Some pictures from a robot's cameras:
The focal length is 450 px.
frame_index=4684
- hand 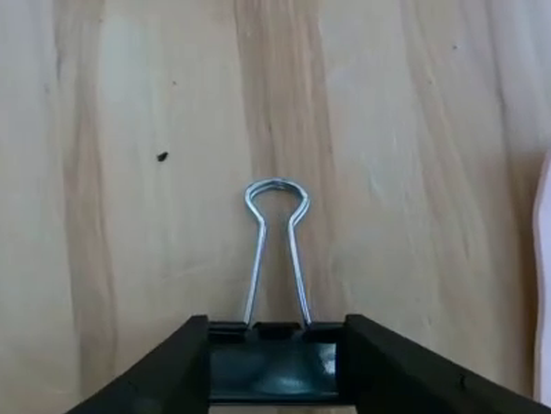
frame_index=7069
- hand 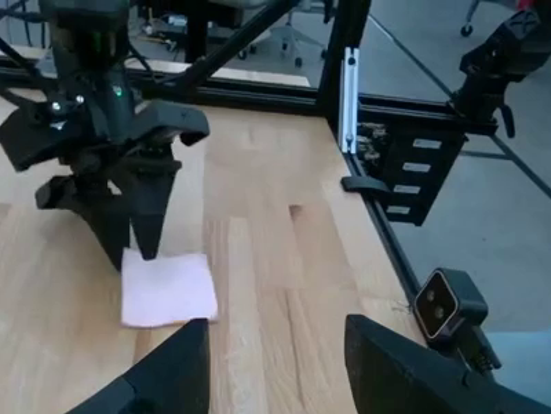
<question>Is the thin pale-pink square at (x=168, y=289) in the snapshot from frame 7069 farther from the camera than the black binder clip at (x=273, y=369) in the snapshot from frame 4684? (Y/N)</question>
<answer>Y.</answer>
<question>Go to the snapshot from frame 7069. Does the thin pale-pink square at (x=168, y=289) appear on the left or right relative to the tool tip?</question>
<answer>Left.</answer>
